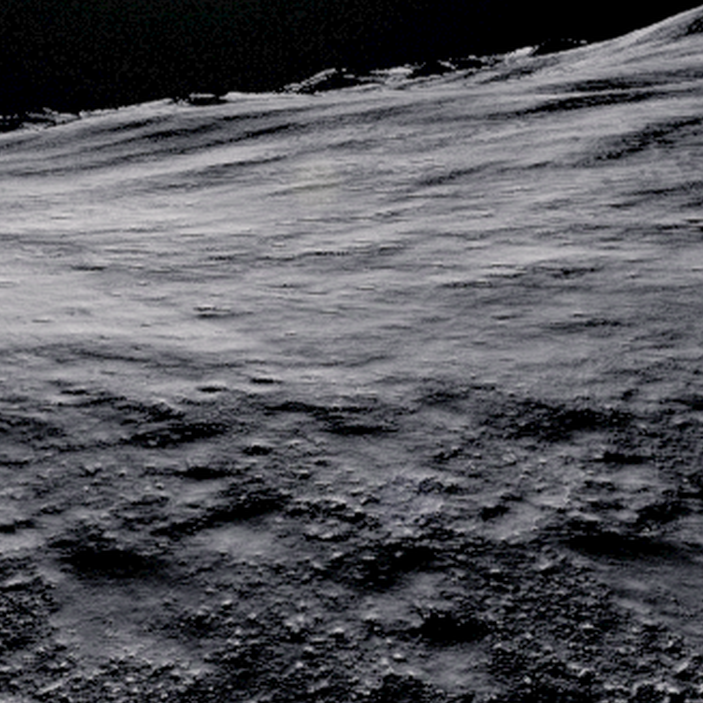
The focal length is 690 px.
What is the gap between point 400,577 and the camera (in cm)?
771

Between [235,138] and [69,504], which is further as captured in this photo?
[235,138]

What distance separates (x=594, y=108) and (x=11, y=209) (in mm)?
44156

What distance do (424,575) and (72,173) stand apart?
61.7 m

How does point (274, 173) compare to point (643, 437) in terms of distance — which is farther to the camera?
point (274, 173)

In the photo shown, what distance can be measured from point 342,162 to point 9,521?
39.7 m

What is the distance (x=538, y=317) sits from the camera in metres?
14.8

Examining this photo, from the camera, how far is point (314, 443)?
10.4m

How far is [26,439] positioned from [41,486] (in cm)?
138

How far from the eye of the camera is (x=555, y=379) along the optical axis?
39.5 ft

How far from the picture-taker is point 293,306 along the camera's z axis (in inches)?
647

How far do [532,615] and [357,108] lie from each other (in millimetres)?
77230

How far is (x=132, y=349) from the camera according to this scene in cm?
1379

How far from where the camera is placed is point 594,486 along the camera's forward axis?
9.17 meters

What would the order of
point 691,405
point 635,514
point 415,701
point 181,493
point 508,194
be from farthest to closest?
1. point 508,194
2. point 691,405
3. point 181,493
4. point 635,514
5. point 415,701

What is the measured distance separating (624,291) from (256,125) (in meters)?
67.4

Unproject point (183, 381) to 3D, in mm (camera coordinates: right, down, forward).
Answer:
(-3005, 509, 12364)

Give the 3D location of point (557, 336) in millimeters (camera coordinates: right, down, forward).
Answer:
(4146, -335, 13818)

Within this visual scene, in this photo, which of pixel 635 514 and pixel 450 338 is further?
pixel 450 338

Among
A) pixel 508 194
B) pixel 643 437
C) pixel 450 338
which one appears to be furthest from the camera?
pixel 508 194

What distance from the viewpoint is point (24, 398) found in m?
11.6

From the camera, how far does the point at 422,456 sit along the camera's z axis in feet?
32.7

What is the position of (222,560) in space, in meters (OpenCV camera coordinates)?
(-1.48, 2.36, 8.00)
